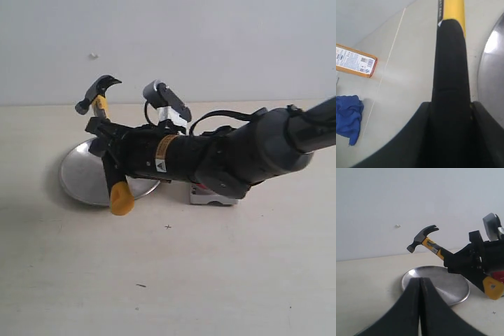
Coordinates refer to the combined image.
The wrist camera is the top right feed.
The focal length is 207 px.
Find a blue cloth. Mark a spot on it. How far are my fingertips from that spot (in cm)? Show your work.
Where the fingertips would meet: pixel (451, 116), depth ≈ 12.0 cm
Blue cloth: pixel (345, 119), depth ≈ 69.1 cm
Forward = object depth - fingertip depth = 69.1 - 12.0 = 57.1 cm
Right of the fingertips ≈ -34.1 cm
Down from the fingertips ≈ 16.5 cm
Total distance = √(forward² + right² + down²) = √(57.1² + (-34.1)² + 16.5²) = 68.5 cm
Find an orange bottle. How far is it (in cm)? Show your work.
Pixel: (344, 59)
Opposite edges: (340, 71), (347, 47)
Apparent span = √((347 - 340)² + (71 - 47)²) = 25 px
Real span ≈ 8.9 cm
Depth = focal length × real span / apparent span = 207 × 8.9 / 25 = 73.7 cm
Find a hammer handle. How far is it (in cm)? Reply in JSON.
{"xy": [450, 50], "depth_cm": 10.8}
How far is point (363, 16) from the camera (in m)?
0.938
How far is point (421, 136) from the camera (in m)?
0.081
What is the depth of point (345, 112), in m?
0.706
